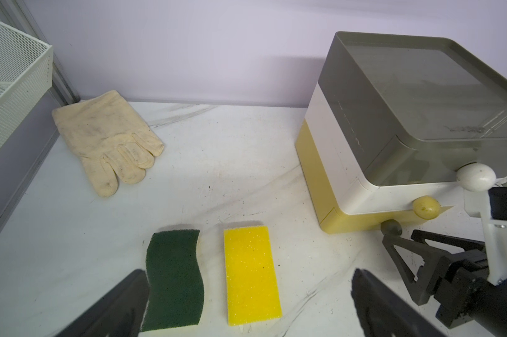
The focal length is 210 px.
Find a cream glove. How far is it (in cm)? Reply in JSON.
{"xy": [107, 133], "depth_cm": 41.6}
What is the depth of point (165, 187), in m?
0.374
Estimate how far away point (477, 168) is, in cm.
21.0
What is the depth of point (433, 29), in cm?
45.2
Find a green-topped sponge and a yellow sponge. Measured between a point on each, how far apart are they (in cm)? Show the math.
Green-topped sponge: pixel (175, 306), depth ≈ 25.8 cm
Yellow sponge: pixel (252, 287), depth ≈ 28.0 cm
Gap across the image ≈ 9.5 cm
Depth gap = 28.0 - 25.8 = 2.2 cm
Distance = √(gap across the image² + depth gap²) = √(9.5² + 2.2²) = 9.8 cm
